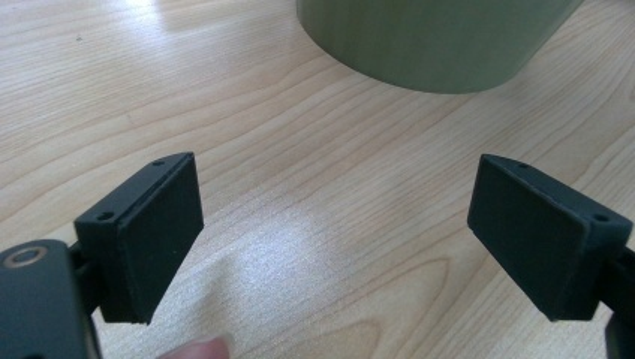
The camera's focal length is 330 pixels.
In this picture, how far from the camera is pixel 542,255, in cm? Answer in JSON.
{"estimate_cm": 7.4}
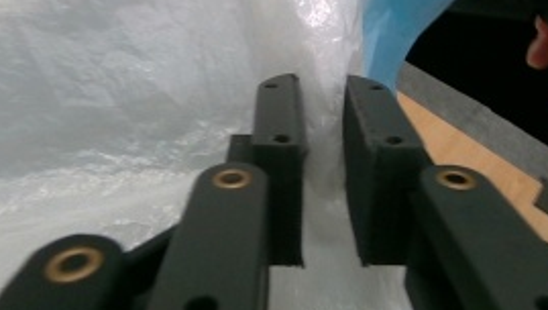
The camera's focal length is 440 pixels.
In this picture, how far from the camera is pixel 465,158, in cm? Answer in JSON.
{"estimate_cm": 45.4}
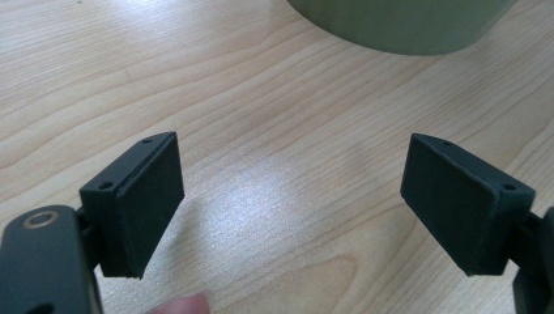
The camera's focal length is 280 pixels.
In this picture, how far from the camera is pixel 301,158, in cm? Answer in JSON.
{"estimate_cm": 13.3}
